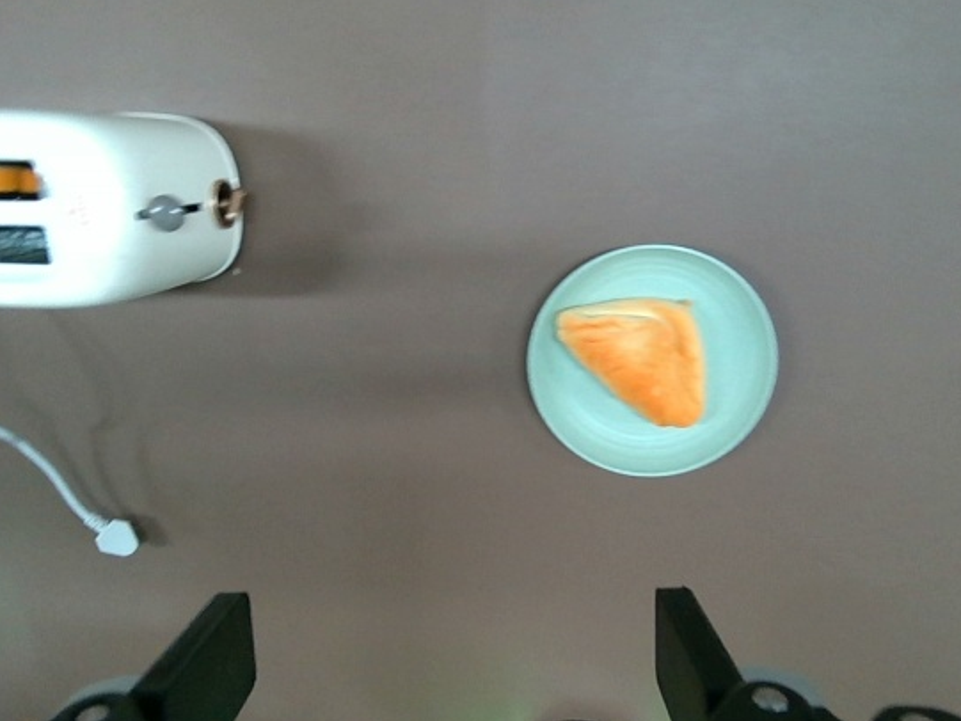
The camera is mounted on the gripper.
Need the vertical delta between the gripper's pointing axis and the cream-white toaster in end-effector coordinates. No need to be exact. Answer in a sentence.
The TCP, moving up or down in the tool frame to center on the cream-white toaster, needs to go 0.10 meters up.
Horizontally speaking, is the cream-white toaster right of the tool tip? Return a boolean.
False
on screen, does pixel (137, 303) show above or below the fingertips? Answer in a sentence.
Pixel (137, 303) appears above the fingertips in the photo.
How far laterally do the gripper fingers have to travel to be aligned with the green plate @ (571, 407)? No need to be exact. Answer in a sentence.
Lining my fingers up with the green plate takes a sideways move of 0.07 meters to the right.
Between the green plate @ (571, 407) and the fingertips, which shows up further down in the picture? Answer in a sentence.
In the picture, the fingertips appear further down.
